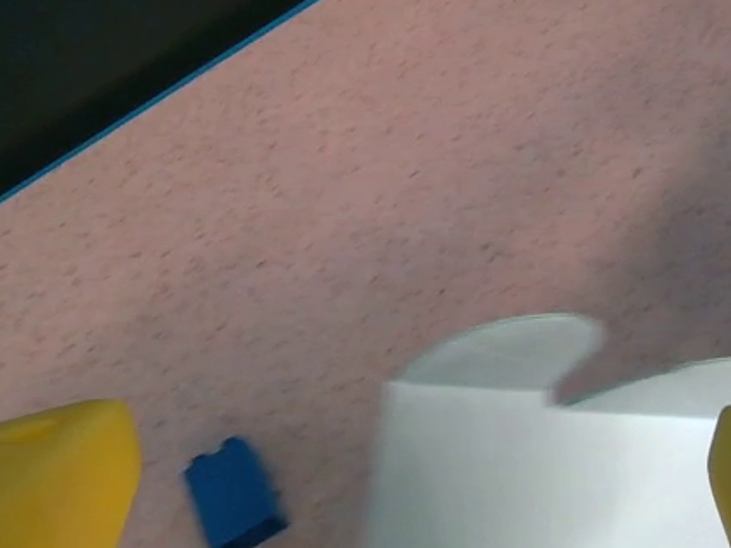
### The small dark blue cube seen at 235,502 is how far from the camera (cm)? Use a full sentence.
The range from the camera to the small dark blue cube seen at 235,502 is 29.5 cm.

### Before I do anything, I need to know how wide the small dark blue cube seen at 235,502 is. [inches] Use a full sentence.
The real width of the small dark blue cube seen at 235,502 is roughly 1.3 in.

